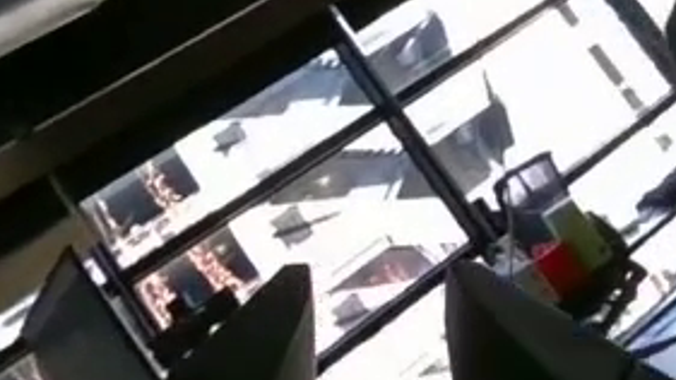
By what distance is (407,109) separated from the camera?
12.878 ft

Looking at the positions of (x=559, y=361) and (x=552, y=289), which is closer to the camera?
(x=559, y=361)

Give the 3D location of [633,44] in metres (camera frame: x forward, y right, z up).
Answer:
(4.238, 1.603, 0.793)

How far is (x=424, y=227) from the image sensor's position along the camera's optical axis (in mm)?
3866

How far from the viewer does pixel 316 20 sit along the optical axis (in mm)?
3915

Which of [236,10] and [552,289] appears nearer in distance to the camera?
[552,289]

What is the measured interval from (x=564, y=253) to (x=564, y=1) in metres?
2.301

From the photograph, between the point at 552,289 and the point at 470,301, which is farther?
the point at 552,289

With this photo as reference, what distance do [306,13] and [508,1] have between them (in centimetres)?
118.4

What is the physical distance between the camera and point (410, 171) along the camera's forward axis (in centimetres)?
390.4

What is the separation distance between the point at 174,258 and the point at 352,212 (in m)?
0.877

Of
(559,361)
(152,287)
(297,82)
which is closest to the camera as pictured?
(559,361)

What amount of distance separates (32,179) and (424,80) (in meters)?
1.937

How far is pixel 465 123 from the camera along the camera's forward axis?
3993mm

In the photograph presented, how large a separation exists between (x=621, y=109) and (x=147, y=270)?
2587 millimetres

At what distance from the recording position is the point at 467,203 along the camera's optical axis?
3.896 meters

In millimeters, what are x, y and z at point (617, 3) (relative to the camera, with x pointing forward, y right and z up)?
(4249, 1521, 1021)

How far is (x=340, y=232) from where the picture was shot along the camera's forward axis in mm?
3793

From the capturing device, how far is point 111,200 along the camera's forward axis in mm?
3556

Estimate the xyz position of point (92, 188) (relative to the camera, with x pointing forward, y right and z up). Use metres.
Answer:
(3.542, -1.122, 0.008)

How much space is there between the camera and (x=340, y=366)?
11.945ft

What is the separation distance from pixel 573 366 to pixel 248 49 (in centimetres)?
360.0

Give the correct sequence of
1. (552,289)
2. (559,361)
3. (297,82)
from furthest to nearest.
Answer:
(297,82) → (552,289) → (559,361)
